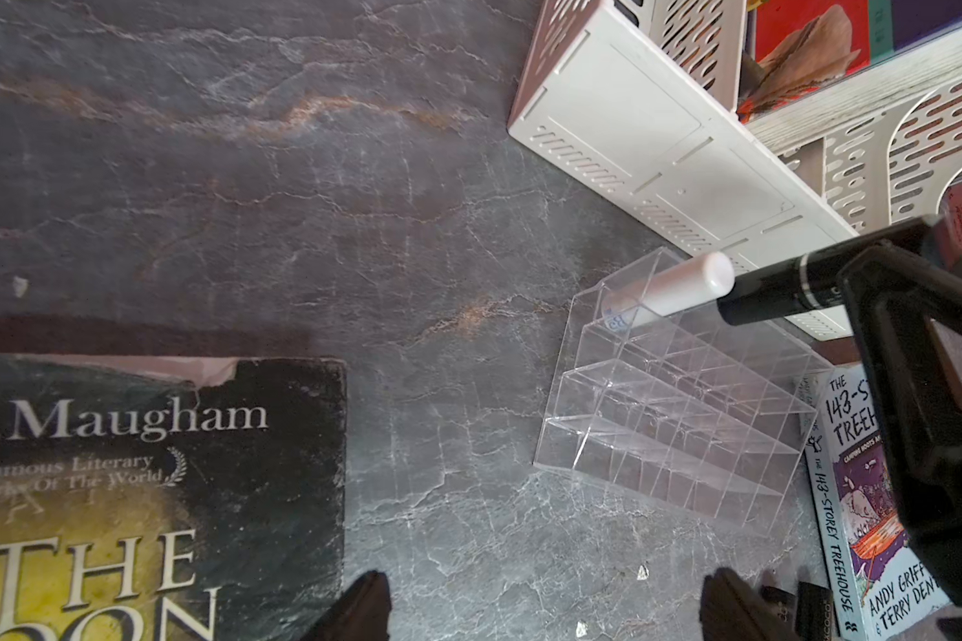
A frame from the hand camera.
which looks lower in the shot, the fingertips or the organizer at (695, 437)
The fingertips.
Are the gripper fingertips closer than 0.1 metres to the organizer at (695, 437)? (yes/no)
No.
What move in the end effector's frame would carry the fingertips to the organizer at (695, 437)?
Right: 0.099 metres, down: 0.093 metres, forward: 0.169 metres.
